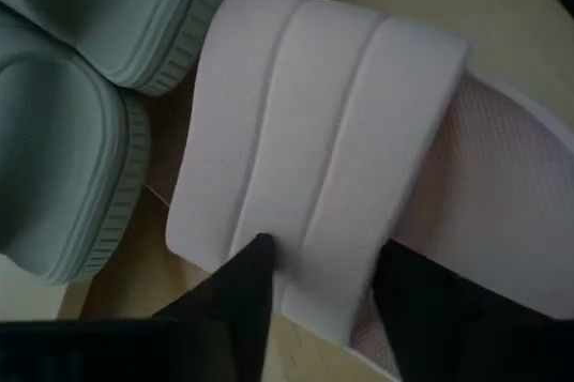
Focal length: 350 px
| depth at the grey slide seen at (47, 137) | 0.117 m |
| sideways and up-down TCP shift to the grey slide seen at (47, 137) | left by 0.093 m, up by 0.033 m |
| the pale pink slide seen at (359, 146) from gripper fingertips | 0.039 m |
